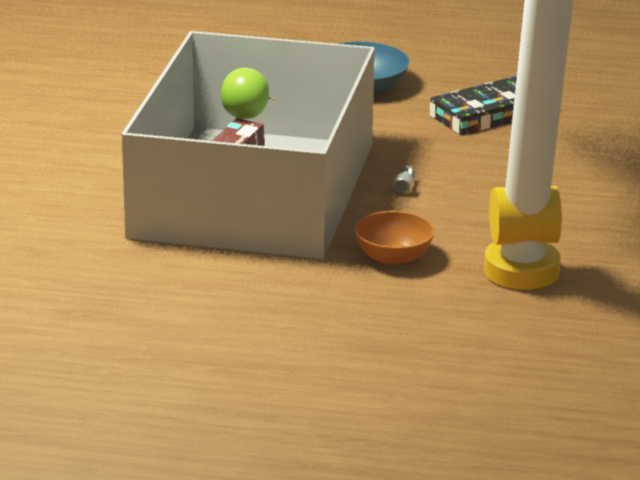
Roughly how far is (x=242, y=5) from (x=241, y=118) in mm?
727

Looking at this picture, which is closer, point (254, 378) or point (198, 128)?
point (254, 378)

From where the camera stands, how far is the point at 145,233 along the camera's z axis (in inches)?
128.49

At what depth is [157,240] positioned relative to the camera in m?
3.27

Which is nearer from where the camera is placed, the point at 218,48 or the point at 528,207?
the point at 528,207

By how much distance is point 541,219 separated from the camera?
10.197 feet

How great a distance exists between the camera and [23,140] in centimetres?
357.1

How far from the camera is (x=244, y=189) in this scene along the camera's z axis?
3197 millimetres

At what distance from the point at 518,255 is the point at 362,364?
1.062 feet

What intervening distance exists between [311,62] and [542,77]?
2.119 feet

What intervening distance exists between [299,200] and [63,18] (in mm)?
1016

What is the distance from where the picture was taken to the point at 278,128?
358.6 cm

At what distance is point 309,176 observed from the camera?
316.6 centimetres

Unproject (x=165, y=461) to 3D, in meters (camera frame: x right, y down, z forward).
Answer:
(-0.192, 0.275, 2.748)

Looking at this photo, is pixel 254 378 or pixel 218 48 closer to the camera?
pixel 254 378

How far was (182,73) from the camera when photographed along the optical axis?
3502mm

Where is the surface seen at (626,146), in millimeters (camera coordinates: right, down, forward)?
(496, -151, 3576)

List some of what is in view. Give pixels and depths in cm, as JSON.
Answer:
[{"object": "bowl", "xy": [394, 236], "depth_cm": 326.3}, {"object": "bolt", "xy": [404, 181], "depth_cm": 339.4}]
